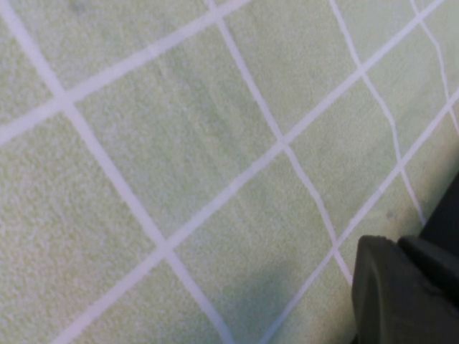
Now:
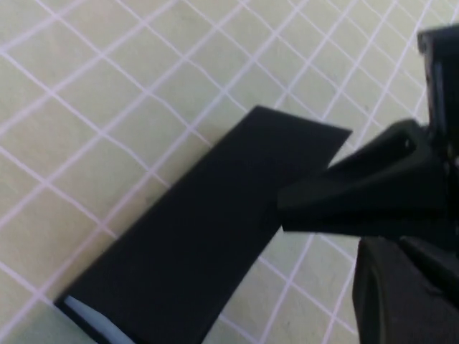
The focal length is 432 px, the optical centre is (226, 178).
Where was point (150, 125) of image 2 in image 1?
[411, 85]
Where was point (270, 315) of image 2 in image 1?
out of view
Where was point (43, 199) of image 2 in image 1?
[273, 177]
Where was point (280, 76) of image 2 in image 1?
out of view
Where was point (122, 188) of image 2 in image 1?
[368, 187]
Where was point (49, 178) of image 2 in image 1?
[286, 137]
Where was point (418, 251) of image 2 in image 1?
on the gripper
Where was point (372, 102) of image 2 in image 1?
out of view
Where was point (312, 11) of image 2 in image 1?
out of view
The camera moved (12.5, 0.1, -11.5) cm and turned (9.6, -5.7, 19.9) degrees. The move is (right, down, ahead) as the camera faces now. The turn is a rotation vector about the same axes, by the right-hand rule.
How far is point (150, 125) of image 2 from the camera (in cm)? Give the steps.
Same point in image 1: (411, 85)
Lens distortion: small
Without the rotation = (411, 85) rotated by (-9.6, 5.7, -19.9) degrees = (424, 90)
Parallax in x = 424 - 150 = 274 px
Pixels from centre = 424 - 226 = 198 px
Depth = (focal length * move right - pixels from centre * move ahead) / parallax = (432 * 12.5 - 198 * (-11.5)) / 274 = (5400 - (-2277)) / 274 = 7677 / 274 = 28.0 cm
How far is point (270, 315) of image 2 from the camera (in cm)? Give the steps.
Same point in image 1: out of view, so can't triangulate
Depth by eye ≈ 26.2 cm
